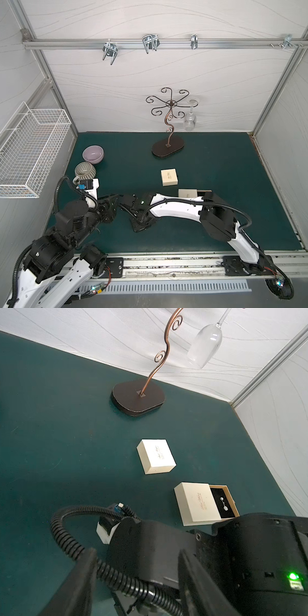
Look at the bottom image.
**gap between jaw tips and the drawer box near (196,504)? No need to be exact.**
0.37 meters

